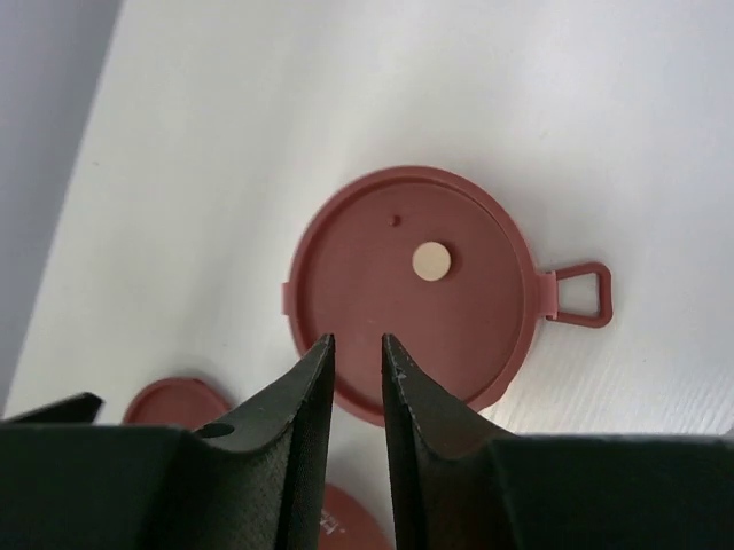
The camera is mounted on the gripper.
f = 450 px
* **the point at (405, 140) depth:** 32.7 cm.
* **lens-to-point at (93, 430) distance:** 3.4 cm.
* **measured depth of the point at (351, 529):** 27.9 cm.
